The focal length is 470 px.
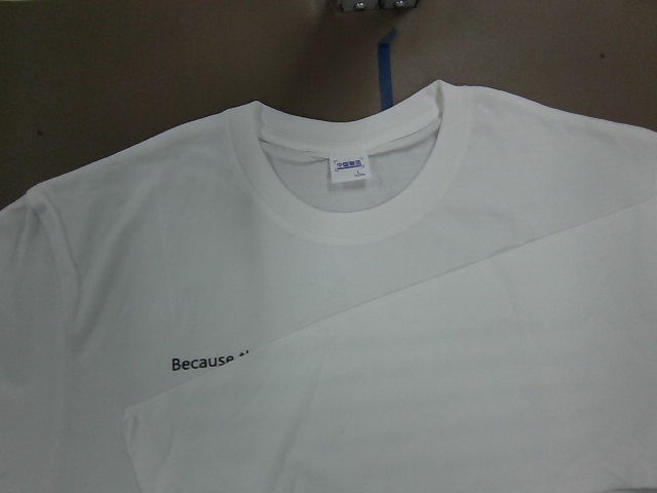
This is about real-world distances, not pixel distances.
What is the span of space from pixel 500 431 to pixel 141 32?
0.420m

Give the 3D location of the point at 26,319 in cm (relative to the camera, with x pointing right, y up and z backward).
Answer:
(-22.5, -5.6, -35.1)

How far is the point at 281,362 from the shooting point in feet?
1.165

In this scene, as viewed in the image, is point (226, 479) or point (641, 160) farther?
point (641, 160)

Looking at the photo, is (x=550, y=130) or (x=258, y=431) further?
(x=550, y=130)

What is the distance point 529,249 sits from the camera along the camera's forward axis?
37.7 cm

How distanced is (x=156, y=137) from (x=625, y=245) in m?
0.384

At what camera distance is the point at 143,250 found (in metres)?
0.360

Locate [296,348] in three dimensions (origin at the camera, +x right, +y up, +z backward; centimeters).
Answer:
(-2.5, -7.8, -35.7)

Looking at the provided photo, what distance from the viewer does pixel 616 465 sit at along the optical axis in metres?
0.349

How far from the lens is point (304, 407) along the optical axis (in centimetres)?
35.2

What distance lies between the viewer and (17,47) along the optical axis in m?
0.375

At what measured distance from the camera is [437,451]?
1.158ft

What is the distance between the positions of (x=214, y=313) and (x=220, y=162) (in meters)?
0.117

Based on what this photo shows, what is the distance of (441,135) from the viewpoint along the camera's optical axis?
385 mm

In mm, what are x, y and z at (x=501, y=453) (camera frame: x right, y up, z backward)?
(128, -156, -355)

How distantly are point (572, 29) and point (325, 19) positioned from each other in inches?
8.24

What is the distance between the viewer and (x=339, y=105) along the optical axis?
1.257ft

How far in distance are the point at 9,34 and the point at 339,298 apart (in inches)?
13.22

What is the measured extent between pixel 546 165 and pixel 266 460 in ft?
1.039

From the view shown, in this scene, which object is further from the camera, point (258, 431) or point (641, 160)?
point (641, 160)
